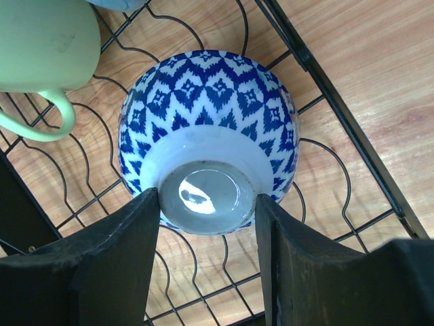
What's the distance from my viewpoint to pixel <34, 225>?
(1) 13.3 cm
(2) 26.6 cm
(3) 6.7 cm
(2) 26.6 cm
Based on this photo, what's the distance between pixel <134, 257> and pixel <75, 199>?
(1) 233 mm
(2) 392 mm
(1) 233 mm
